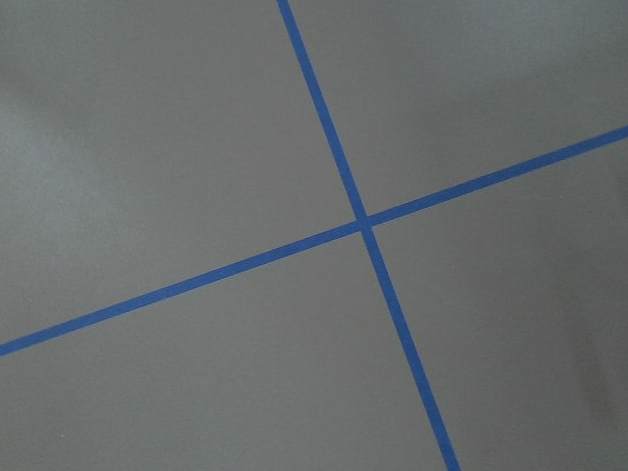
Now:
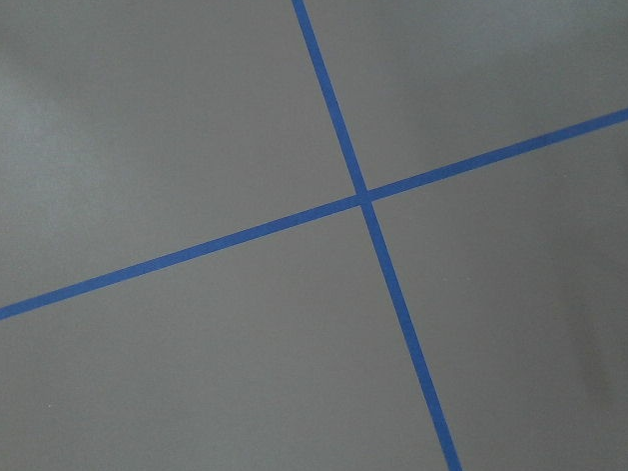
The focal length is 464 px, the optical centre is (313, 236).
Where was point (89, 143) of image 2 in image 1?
[95, 177]
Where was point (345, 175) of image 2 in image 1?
[345, 201]
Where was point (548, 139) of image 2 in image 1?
[544, 160]
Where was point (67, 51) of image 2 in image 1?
[72, 88]
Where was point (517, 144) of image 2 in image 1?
[513, 166]
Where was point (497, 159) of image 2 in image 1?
[494, 182]
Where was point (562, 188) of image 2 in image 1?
[559, 208]
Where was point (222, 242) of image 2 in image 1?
[226, 270]
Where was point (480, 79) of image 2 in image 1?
[475, 103]
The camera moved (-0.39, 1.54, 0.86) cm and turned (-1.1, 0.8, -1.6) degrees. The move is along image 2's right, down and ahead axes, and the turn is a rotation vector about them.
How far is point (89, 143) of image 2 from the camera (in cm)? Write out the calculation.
Match in image 1: (95, 177)
Lens distortion: small
Without the rotation = (95, 177) rotated by (1.1, -0.8, 1.6) degrees = (88, 161)
Disparity in y = 161 - 143 = 18 px
Pixels from centre = 161 - 236 = -75 px
Depth = (focal length * move down - pixels from centre * move ahead) / disparity = (464 * 1.54 - (-75) * 0.86) / 18 = (714.56 - (-64.5)) / 18 = 779.06 / 18 = 43.3 cm
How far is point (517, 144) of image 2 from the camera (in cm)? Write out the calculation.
Match in image 1: (513, 166)
Lens distortion: small
Without the rotation = (513, 166) rotated by (1.1, -0.8, 1.6) degrees = (508, 163)
Disparity in y = 163 - 144 = 19 px
Pixels from centre = 163 - 236 = -73 px
Depth = (focal length * move down - pixels from centre * move ahead) / disparity = (464 * 1.54 - (-73) * 0.86) / 19 = (714.56 - (-62.78)) / 19 = 777.34 / 19 = 40.9 cm
